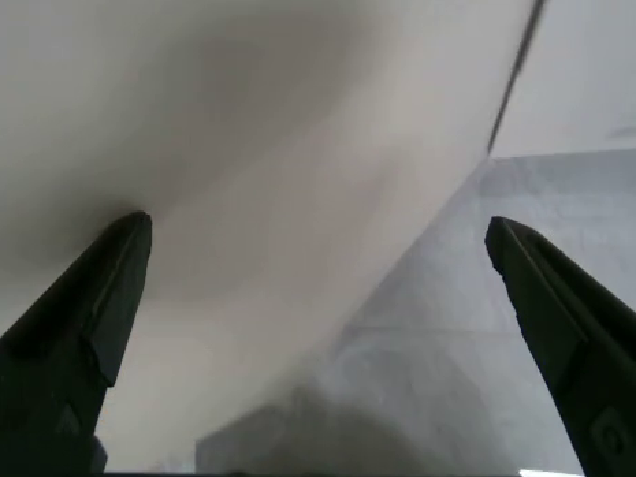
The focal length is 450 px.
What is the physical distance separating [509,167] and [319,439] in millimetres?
487

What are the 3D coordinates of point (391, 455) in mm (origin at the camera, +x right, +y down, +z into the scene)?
(104, 310, 646)

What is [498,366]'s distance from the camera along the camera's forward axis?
62.4 cm

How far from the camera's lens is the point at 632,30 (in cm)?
30.2

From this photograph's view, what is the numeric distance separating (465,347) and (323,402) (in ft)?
0.734

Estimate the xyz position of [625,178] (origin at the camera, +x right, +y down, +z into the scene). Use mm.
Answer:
(401, -79, 611)

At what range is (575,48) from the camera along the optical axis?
1.063 feet

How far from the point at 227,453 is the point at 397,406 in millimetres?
287

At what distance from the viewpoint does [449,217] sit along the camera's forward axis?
0.678 metres

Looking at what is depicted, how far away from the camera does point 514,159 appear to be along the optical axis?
25.54 inches

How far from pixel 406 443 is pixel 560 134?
0.448 m

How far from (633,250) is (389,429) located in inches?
15.82

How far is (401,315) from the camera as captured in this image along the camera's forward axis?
2.192ft

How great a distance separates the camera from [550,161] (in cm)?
63.9

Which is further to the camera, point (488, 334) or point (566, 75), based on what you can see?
point (488, 334)

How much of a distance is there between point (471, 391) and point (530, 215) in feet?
0.843

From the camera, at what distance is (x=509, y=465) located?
0.608 m

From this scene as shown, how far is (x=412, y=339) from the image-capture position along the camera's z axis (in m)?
0.660

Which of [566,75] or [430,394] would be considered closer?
[566,75]

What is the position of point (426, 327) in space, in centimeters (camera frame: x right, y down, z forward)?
(15.4, 12.8, 65.7)

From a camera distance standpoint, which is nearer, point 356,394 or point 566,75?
point 566,75
